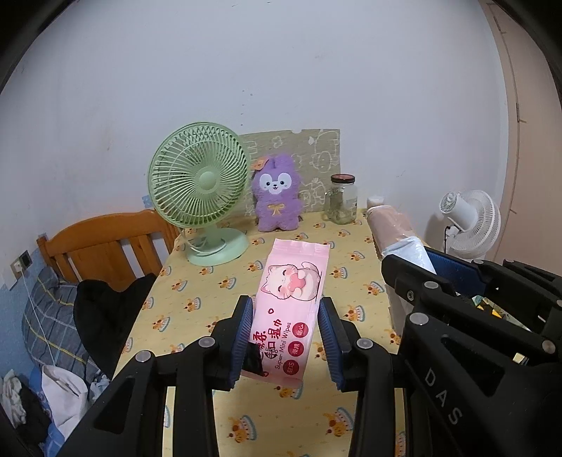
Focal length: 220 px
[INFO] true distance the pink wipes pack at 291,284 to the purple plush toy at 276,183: 50 centimetres
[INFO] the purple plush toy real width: 13 centimetres
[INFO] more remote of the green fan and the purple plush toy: the purple plush toy
